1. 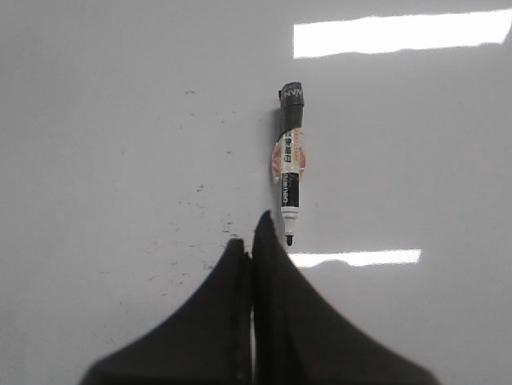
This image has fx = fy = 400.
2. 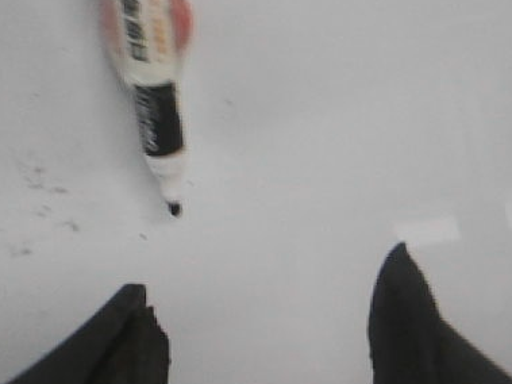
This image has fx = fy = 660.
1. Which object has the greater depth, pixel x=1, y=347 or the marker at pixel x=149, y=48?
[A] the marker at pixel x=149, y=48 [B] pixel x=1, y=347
B
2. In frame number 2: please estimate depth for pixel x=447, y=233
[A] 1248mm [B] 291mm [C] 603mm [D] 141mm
B
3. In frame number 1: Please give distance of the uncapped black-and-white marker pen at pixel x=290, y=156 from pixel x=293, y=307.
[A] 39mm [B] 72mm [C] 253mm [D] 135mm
C
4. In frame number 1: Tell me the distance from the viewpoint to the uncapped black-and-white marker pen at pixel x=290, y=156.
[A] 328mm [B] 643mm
A
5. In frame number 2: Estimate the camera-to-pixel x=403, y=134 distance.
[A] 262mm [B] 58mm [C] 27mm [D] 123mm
A
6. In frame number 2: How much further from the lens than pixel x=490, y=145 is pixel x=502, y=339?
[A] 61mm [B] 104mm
A
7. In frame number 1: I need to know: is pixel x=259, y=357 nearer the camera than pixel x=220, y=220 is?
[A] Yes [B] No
A
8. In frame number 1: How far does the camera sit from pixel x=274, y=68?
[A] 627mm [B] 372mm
B
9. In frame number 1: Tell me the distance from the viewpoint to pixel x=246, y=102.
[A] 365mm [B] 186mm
A
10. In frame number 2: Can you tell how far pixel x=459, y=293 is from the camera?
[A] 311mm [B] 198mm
A
